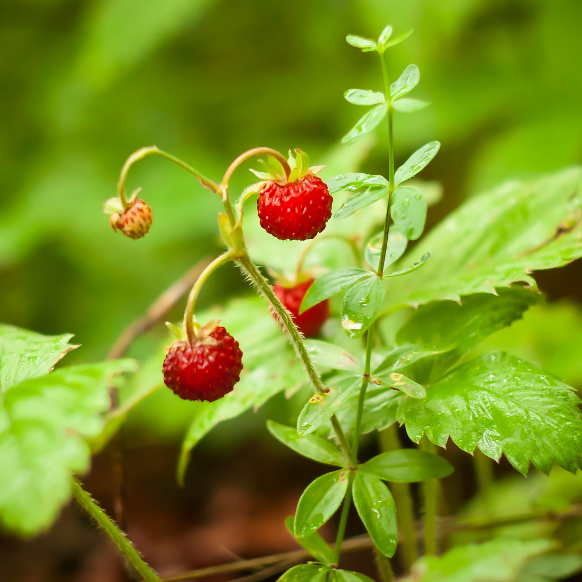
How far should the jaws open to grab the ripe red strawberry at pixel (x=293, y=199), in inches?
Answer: 0.5 in
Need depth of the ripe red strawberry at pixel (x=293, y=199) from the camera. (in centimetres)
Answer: 14.2 cm
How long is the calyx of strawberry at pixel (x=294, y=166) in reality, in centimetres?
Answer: 1.2 cm
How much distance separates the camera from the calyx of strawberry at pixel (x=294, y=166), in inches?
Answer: 5.8 in
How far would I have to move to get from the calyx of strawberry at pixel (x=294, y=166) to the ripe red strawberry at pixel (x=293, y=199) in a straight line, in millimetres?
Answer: 9 mm
